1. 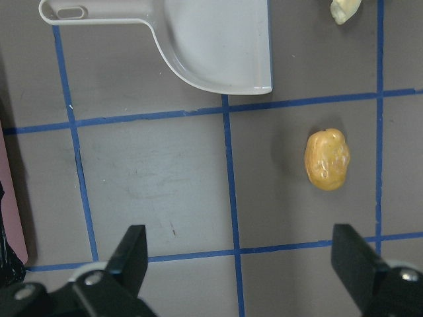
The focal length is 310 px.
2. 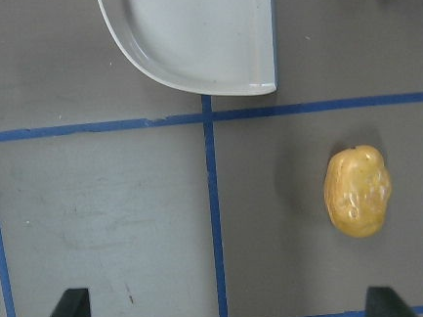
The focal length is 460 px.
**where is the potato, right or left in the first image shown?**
right

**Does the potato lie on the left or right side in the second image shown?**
right

